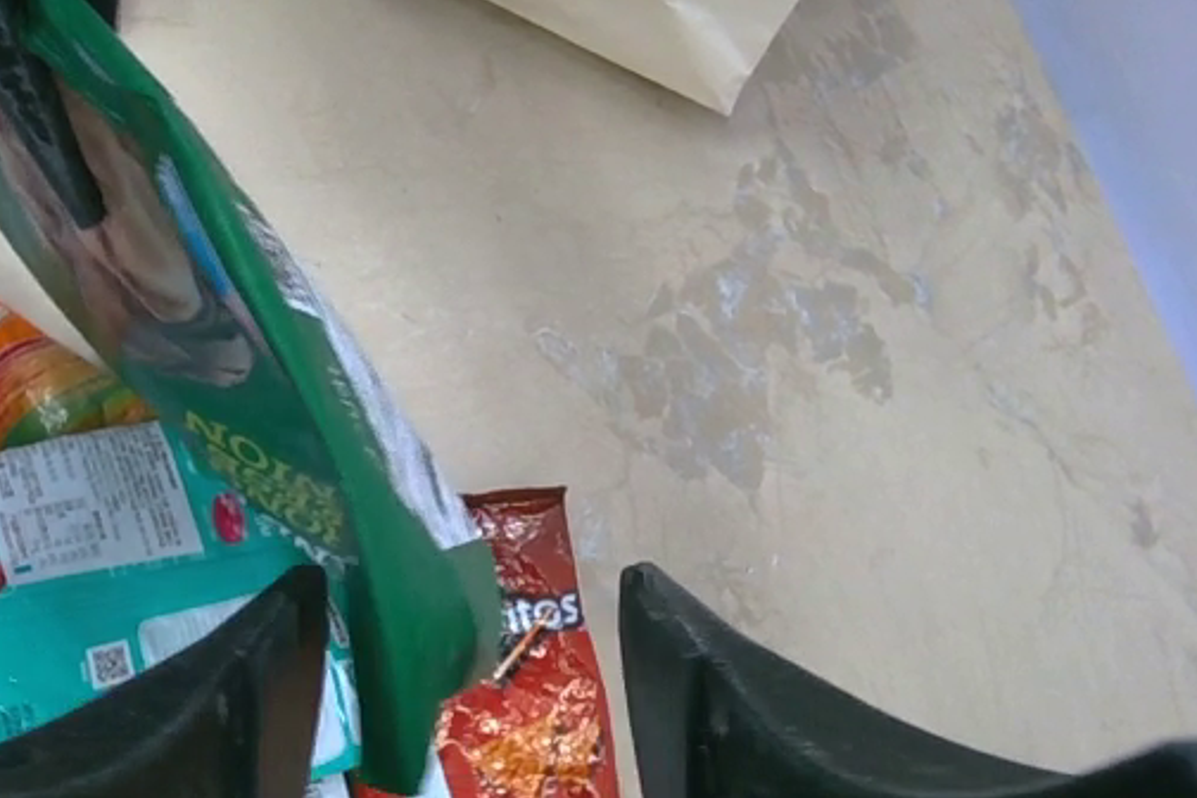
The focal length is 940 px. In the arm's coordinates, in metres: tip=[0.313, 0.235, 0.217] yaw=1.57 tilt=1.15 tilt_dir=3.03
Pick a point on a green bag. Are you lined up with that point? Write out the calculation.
Green bag: at (212, 257)
Spot straight below the gripper: (339, 655)
Error right in the picture ≈ -0.042 m
Error up in the picture ≈ 0.038 m
Picture right, in the arm's axes = (cos(yaw), sin(yaw)) = (cos(1.57), sin(1.57)) = (0.001, 1.000)
Picture up, in the arm's axes = (-sin(yaw), cos(yaw)) = (-1.000, 0.001)
Move = error right * picture right + error up * picture up = -0.042 * (0.001, 1.000) + 0.038 * (-1.000, 0.001) = (-0.038, -0.042) m
Goal = tip + move = (0.313, 0.235) + (-0.038, -0.042) = (0.275, 0.193) m
Distance to move = sqrt((-0.038)^2 + (-0.042)^2) = 0.057 m
Lined up (within 0.02 m)? 0.057 >= 0.02, so no
